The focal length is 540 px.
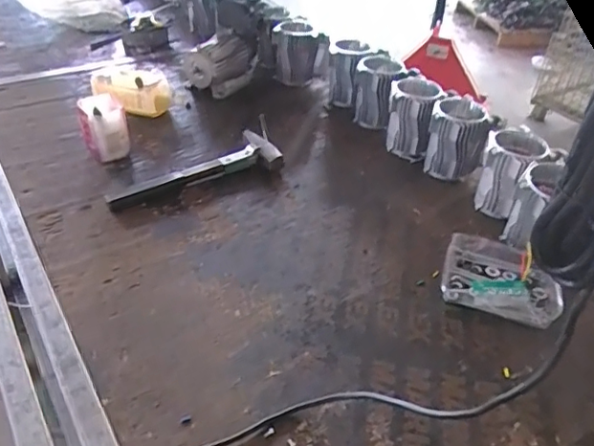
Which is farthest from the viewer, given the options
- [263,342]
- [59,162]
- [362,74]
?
[362,74]

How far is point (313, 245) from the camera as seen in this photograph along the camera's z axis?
914mm

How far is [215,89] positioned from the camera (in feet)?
4.241

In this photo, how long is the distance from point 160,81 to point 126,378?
691 millimetres

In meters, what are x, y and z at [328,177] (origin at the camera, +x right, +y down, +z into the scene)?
(0.062, -0.090, 1.077)

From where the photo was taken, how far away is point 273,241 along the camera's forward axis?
91.9 centimetres

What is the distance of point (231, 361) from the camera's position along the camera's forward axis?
73.1 centimetres

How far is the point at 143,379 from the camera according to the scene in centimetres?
69.5

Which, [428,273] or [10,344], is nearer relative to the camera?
[10,344]

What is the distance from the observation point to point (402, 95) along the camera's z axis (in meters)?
1.055

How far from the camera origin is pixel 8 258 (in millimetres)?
1562

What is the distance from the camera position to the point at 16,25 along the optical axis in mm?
1562

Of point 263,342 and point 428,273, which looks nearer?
point 263,342

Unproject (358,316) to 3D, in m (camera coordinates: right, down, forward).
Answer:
(0.090, 0.137, 0.801)

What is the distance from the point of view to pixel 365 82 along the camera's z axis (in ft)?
3.812

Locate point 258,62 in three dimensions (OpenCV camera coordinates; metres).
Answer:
(-0.093, -0.391, 1.331)

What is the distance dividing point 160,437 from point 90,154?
0.632 m

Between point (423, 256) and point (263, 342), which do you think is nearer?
point (263, 342)

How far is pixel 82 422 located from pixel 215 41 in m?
0.879

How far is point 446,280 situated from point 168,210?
0.492 meters

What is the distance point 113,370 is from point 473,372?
0.479 metres

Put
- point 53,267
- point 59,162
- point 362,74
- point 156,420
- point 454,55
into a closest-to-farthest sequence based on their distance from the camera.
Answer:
point 156,420, point 53,267, point 59,162, point 362,74, point 454,55

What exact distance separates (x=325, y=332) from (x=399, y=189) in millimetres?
407
